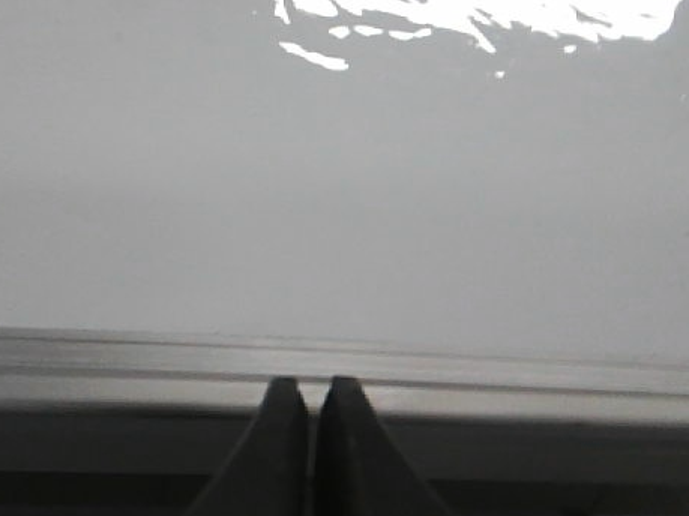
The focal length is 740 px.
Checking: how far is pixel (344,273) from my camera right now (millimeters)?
211 millimeters
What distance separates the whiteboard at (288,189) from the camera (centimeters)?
21.1 centimeters
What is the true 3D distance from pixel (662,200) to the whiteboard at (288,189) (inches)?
4.5 inches
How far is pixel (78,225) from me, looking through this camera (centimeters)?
20.0 centimeters
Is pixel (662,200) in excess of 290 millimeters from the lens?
No
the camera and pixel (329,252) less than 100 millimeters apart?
No
